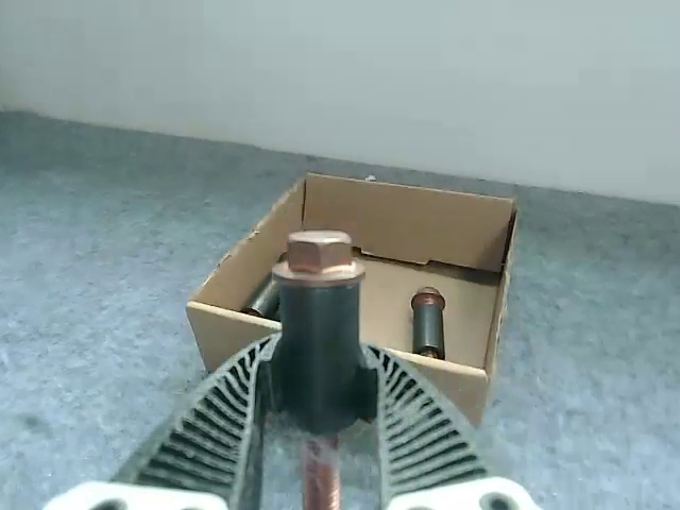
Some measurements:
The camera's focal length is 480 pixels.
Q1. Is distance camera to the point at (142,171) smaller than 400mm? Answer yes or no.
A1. no

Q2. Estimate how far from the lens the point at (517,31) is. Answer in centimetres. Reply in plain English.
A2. Relative to the camera, the point at (517,31) sits at a depth of 37.9cm.

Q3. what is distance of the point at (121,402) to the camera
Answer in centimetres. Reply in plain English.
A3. The point at (121,402) appears at a camera distance of 25.8cm.

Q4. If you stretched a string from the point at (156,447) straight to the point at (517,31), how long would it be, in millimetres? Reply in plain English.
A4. As the crow flies, the point at (156,447) to the point at (517,31) is 399mm.

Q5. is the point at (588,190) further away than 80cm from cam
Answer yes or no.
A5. no

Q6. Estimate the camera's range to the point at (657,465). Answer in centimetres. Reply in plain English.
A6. Relative to the camera, the point at (657,465) sits at a depth of 22.0cm.

